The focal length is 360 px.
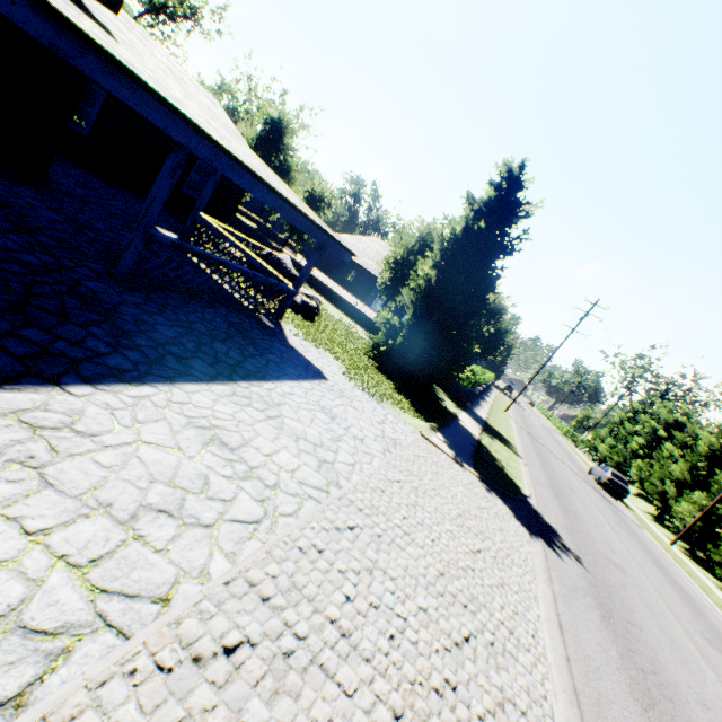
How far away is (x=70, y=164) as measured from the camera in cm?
1198

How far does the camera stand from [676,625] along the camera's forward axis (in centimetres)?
925

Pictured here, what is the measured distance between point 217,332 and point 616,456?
47.0m

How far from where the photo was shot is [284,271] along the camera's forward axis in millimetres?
13602

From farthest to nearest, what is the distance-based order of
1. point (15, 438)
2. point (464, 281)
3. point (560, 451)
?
point (560, 451) > point (464, 281) > point (15, 438)

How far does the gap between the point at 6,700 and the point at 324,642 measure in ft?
6.40

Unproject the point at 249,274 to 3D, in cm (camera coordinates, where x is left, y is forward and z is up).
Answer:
(271, 879, 210)

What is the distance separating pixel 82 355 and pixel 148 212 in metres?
3.21

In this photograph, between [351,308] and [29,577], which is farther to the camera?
[351,308]

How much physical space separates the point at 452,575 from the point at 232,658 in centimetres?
327

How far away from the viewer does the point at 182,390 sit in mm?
4777

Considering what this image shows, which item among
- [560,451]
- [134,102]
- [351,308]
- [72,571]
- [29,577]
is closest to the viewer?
[29,577]

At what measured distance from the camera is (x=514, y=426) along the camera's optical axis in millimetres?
27641

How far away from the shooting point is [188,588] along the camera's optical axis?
2.67 m

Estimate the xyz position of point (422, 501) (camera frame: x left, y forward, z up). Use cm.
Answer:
(-107, 627, -244)

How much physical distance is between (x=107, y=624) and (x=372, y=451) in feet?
16.5

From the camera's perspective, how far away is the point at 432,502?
21.2 feet

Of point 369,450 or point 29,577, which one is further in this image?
point 369,450

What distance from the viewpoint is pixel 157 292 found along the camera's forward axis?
23.4ft

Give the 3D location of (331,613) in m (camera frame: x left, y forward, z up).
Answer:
(0.26, 3.20, -2.23)

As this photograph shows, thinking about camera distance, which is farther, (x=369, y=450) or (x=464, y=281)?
(x=464, y=281)

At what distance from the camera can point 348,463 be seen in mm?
5898

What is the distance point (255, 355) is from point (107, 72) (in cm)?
465
